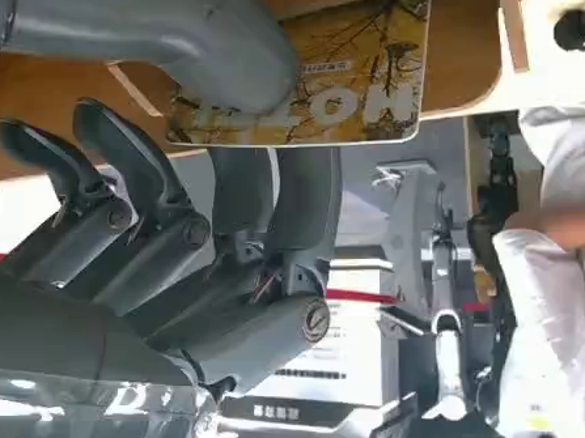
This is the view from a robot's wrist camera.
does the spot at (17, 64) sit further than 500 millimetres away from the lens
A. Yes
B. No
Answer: B
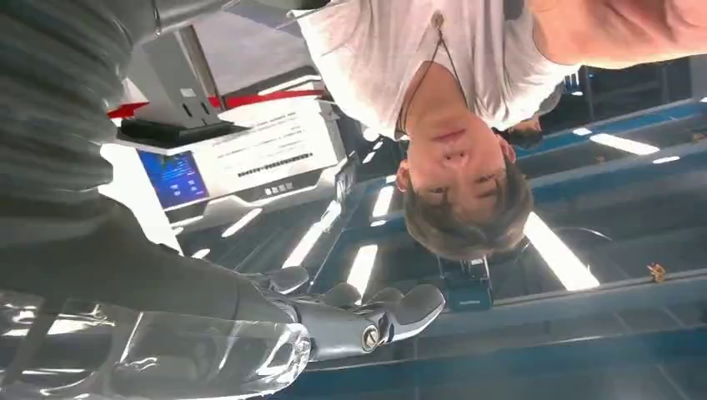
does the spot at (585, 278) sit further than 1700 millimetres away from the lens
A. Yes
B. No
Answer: A
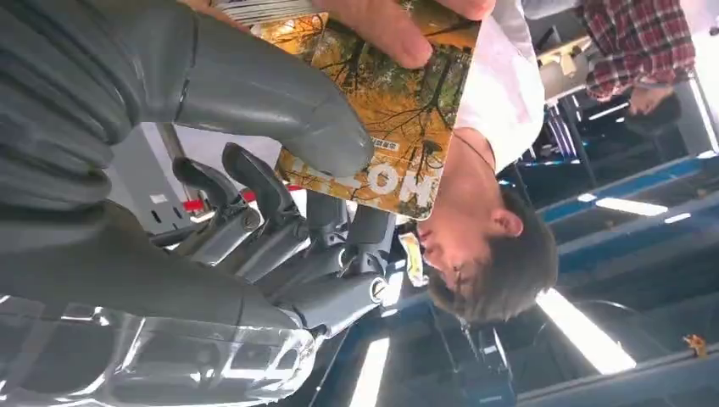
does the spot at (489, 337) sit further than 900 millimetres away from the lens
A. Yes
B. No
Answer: A
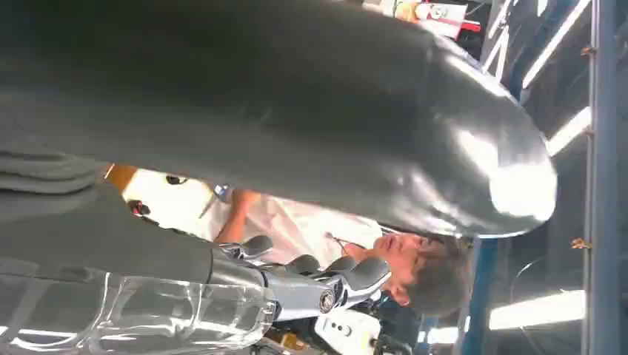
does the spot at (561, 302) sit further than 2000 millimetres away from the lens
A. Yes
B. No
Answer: A
